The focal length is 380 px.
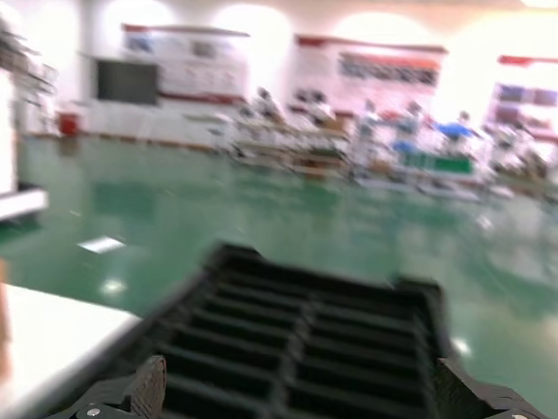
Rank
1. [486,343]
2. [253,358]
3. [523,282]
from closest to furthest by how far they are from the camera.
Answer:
1. [253,358]
2. [486,343]
3. [523,282]

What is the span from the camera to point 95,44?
6.861 m

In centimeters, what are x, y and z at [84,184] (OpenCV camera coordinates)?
(-227.2, -29.4, 439.5)

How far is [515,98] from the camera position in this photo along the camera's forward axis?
5.823m

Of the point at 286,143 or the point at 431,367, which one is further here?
the point at 286,143

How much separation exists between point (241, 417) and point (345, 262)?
2.690 metres

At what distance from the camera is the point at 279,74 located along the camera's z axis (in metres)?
6.522

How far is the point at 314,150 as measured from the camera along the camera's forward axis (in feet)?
20.732

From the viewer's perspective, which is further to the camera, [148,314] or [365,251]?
[365,251]

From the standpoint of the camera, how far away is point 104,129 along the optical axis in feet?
23.185

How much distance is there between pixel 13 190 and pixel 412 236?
11.708 ft

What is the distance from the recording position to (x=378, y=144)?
6220mm

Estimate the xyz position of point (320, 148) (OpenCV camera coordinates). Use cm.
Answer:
(69.0, -101.3, 630.1)

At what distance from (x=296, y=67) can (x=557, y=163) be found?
4.091 meters

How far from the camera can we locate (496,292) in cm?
281.8

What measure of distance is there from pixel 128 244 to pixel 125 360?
2.644 m

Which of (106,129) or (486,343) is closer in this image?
(486,343)

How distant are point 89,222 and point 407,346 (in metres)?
3.272

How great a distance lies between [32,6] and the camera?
19.590ft

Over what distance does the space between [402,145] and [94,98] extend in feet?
18.324

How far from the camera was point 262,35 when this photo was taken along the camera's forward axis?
21.200 feet

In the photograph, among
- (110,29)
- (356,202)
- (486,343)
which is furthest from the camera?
(110,29)

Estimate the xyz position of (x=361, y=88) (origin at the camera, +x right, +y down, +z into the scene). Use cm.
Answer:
(138.2, -203.3, 634.2)
